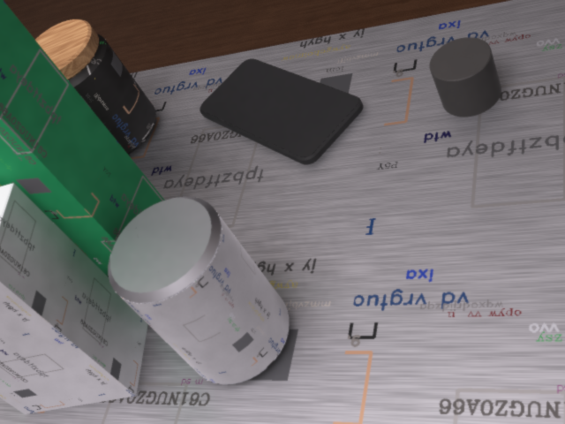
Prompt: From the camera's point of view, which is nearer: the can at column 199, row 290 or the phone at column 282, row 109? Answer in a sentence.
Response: That's the can.

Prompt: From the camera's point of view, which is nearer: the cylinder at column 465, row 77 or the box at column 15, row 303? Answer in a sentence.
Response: That's the box.

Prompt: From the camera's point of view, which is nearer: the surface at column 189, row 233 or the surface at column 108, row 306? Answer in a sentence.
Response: That's the surface at column 189, row 233.

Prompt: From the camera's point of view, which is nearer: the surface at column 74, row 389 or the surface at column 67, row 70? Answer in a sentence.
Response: That's the surface at column 74, row 389.

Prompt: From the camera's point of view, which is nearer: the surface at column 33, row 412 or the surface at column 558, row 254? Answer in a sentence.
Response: That's the surface at column 558, row 254.

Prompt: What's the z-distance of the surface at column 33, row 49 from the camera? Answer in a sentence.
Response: It's about 43.7 cm away.

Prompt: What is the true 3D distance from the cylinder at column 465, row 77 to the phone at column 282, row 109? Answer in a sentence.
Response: I get 16.3 cm.

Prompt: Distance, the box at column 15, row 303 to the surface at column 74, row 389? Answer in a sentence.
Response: It's about 10.6 cm.

